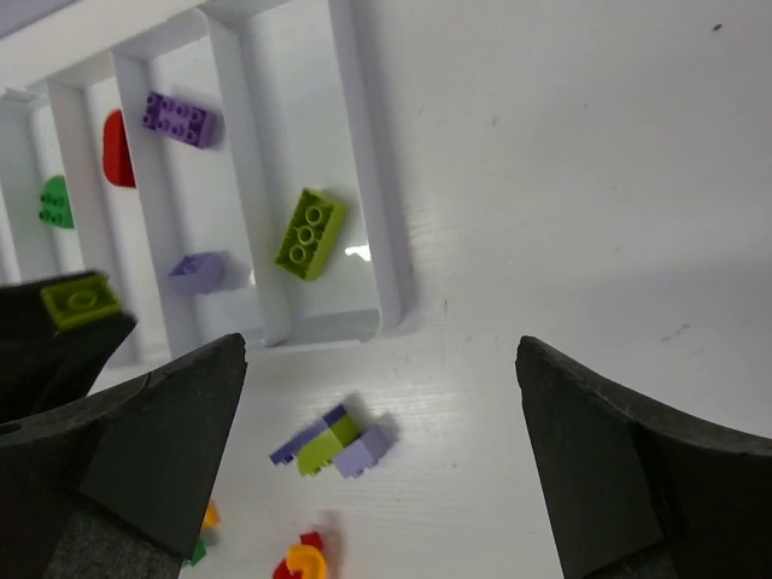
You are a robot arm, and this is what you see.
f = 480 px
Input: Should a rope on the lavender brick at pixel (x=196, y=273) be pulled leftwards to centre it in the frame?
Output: No.
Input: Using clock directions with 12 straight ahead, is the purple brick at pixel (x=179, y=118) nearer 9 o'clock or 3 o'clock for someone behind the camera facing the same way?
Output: 9 o'clock.
